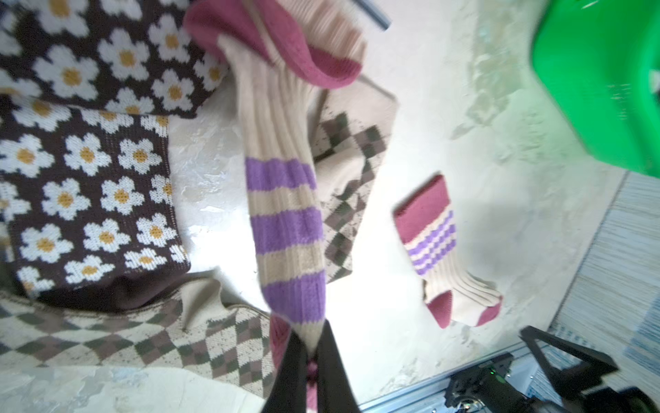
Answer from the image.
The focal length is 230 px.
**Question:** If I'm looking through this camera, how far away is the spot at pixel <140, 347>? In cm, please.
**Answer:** 17.2

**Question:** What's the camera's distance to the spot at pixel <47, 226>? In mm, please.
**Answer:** 122

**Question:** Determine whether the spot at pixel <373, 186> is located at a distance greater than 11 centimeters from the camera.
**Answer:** yep

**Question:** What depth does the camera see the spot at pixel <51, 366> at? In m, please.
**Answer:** 0.160

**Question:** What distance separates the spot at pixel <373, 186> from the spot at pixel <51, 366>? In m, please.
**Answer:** 0.272

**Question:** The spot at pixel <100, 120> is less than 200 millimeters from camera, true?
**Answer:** yep

